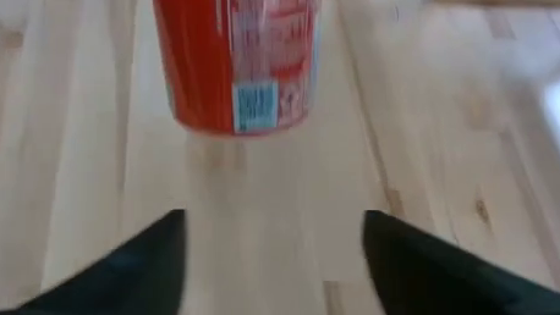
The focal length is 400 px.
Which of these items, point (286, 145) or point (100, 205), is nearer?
point (100, 205)

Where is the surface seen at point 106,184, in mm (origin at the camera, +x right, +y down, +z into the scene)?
(-120, 19, 265)

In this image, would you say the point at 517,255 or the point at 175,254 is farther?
the point at 517,255

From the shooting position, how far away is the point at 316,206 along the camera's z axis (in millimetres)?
282

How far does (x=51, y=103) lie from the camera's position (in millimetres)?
285

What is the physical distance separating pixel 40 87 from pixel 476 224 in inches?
13.37

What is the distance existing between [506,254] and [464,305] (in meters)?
0.259

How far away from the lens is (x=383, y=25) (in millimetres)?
371

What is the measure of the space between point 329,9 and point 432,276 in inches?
13.16

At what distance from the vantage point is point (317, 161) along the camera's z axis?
0.978 feet

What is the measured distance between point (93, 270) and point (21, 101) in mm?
275

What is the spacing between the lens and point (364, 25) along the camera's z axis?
36.8cm

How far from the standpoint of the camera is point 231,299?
0.805ft

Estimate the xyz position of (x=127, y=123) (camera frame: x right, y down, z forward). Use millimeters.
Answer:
(-114, -25, 288)

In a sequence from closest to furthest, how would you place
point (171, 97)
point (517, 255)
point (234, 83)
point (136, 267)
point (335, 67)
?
point (136, 267)
point (234, 83)
point (171, 97)
point (517, 255)
point (335, 67)

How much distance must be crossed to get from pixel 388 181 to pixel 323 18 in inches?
6.36

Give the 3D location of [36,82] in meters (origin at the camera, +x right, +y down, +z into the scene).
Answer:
(-0.188, -0.058, 0.291)

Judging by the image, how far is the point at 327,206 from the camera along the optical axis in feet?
0.930

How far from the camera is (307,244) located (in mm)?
269

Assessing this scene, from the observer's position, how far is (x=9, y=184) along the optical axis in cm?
25.3

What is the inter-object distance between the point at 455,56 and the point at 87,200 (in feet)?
1.074

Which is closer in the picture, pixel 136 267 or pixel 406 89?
pixel 136 267

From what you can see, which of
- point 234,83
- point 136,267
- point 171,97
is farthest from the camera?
point 171,97
